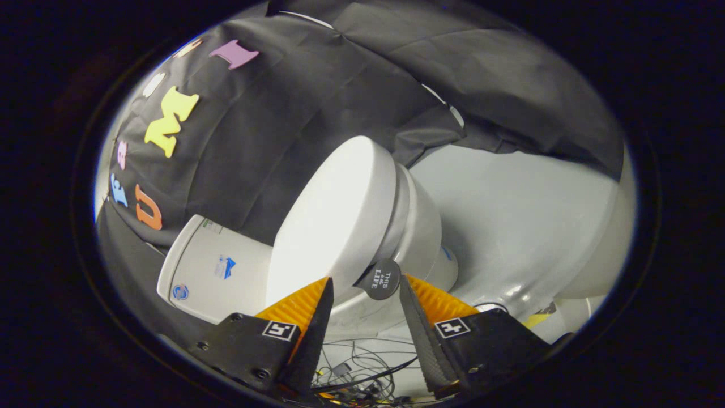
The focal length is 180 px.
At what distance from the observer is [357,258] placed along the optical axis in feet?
0.517

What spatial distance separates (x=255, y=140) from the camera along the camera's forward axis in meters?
0.708

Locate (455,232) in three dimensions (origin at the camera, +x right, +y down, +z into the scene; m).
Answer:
(0.304, 0.103, 0.574)

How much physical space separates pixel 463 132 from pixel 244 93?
42.80 inches

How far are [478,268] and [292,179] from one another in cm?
95.3

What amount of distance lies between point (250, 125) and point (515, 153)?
1.180 metres

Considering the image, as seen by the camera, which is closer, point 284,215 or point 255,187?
point 255,187

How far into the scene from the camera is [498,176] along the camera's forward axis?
21.65 inches

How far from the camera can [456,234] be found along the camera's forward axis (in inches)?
22.31

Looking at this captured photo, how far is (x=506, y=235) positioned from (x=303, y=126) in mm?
980

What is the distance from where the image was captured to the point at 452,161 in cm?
79.3

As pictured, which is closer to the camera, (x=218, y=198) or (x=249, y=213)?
(x=218, y=198)

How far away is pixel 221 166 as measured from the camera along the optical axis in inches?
27.08

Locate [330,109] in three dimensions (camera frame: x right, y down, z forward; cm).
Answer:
(-18.1, -54.6, 75.5)

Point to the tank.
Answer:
(212, 269)

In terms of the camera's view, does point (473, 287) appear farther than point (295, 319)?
Yes

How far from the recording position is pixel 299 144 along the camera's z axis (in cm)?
82.2

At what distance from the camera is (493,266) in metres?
0.401
